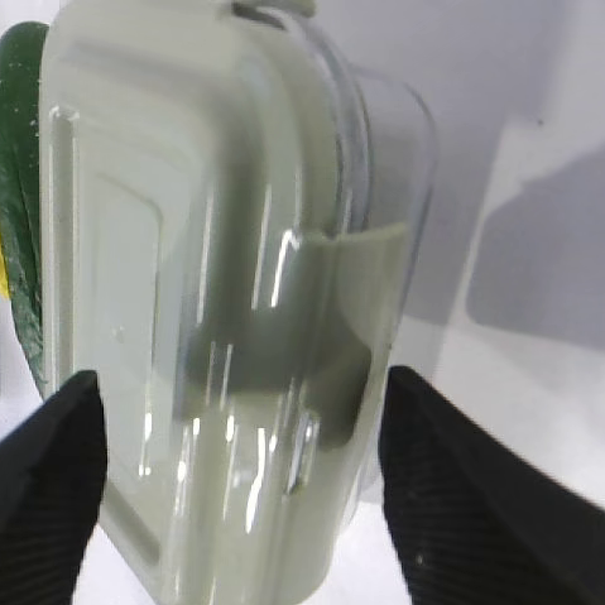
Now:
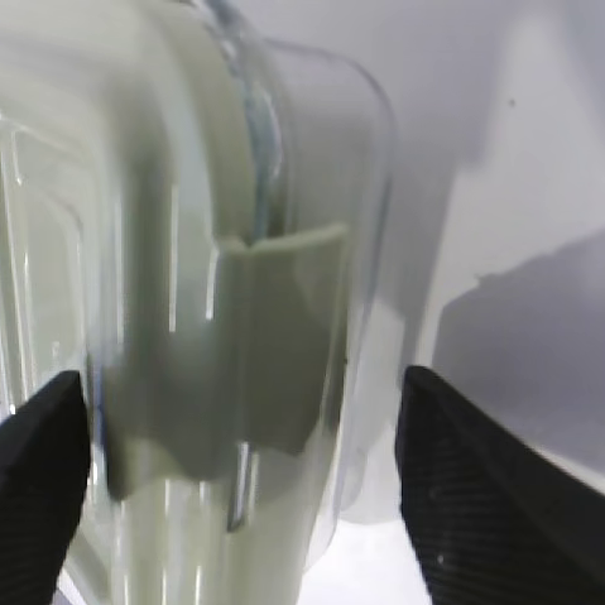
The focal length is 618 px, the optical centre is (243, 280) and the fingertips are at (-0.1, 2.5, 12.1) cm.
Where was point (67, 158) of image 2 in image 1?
[153, 157]
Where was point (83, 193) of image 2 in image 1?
[169, 189]
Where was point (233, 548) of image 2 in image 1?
[287, 508]
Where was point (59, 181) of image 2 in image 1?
[141, 177]
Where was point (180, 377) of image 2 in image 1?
[256, 347]
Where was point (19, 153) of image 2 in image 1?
[96, 146]
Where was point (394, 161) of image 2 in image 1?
[436, 172]
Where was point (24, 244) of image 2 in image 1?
[90, 234]
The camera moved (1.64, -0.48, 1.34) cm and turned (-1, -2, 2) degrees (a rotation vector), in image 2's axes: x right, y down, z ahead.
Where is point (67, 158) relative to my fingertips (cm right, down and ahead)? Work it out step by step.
Same point in image 1: (153, 157)
Lens distortion: small
With the camera's turn undone = (153, 157) rotated by (1, 2, -2) degrees = (170, 149)
Shift in x = 170 − 67 = 103 px
Pixels from centre = 170 − 243 = -73 px
Depth = (focal length × move right − pixels from centre × move ahead) / shift = (618 × 1.64 − (-73) × 1.34) / 103 = (1013.52 − (-97.82)) / 103 = 1111.34 / 103 = 10.8 cm
Right of the camera = (x − centre x) × depth / focal length = (67 − 243) × 10.8 / 618 = -3.1 cm
Down from the camera = (y − centre y) × depth / focal length = (158 − 280) × 10.8 / 618 = -2.1 cm
Offset = (right, down, depth) − fingertips = (-3.1, -2.1, 10.8) − (-0.1, 2.5, 12.1) = (-3.0, -4.6, -1.3) cm
Between the fingers? no
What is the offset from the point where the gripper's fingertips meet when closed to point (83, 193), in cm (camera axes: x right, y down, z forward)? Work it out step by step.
Same point in image 1: (169, 189)
Lens distortion: small
With the camera's turn undone = (169, 189) rotated by (1, 2, -2) degrees = (187, 181)
Shift in x = 187 − 83 = 104 px
Pixels from centre = 187 − 243 = -56 px
Depth = (focal length × move right − pixels from centre × move ahead) / shift = (618 × 1.64 − (-56) × 1.34) / 104 = (1013.52 − (-75.04)) / 104 = 1088.56 / 104 = 10.5 cm
Right of the camera = (x − centre x) × depth / focal length = (83 − 243) × 10.5 / 618 = -2.7 cm
Down from the camera = (y − centre y) × depth / focal length = (193 − 280) × 10.5 / 618 = -1.5 cm
Offset = (right, down, depth) − fingertips = (-2.7, -1.5, 10.5) − (-0.1, 2.5, 12.1) = (-2.6, -4.0, -1.6) cm
Between the fingers? no
